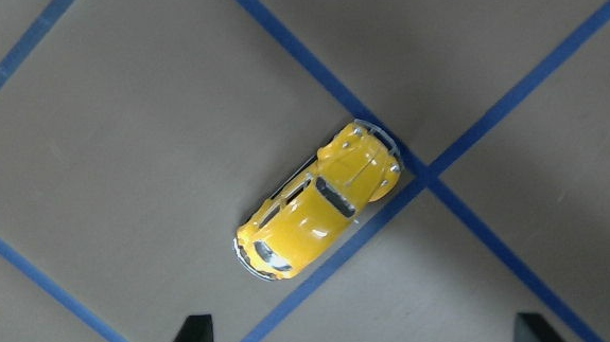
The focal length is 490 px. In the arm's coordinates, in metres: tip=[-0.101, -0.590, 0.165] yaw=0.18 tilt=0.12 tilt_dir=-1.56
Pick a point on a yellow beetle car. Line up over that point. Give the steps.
Yellow beetle car: at (354, 169)
Spot straight below the gripper: (353, 194)
Error right in the picture ~ 0.001 m
Error up in the picture ~ 0.014 m
Picture right, in the arm's axes = (cos(yaw), sin(yaw)) = (cos(0.18), sin(0.18)) = (0.984, 0.179)
Picture up, in the arm's axes = (-sin(yaw), cos(yaw)) = (-0.179, 0.984)
Move = error right * picture right + error up * picture up = 0.001 * (0.984, 0.179) + 0.014 * (-0.179, 0.984) = (-0.002, 0.014) m
Target = tip + move = (-0.101, -0.590) + (-0.002, 0.014) = (-0.103, -0.576) m
Length of the move = sqrt((-0.002)**2 + 0.014**2) = 0.014 m
Lined up before the move (within 0.02 m)? 0.014 < 0.02, so yes
